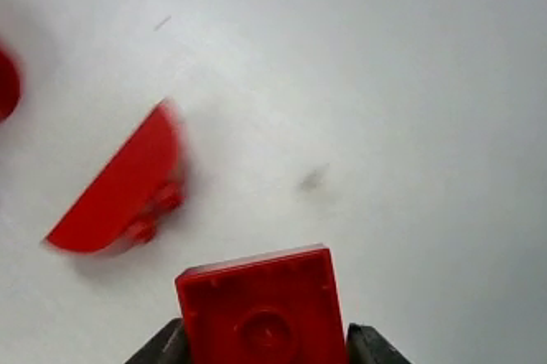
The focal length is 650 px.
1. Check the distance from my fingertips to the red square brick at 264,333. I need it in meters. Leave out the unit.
0.005
